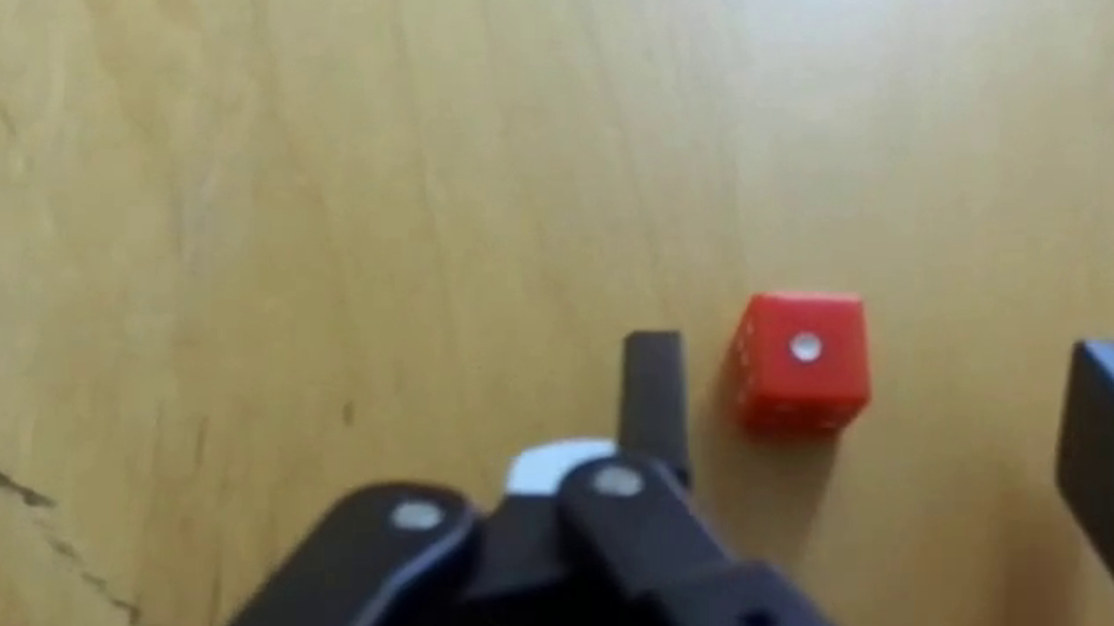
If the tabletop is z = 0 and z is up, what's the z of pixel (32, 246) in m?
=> about 0.000 metres
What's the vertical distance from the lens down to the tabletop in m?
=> about 0.170 metres
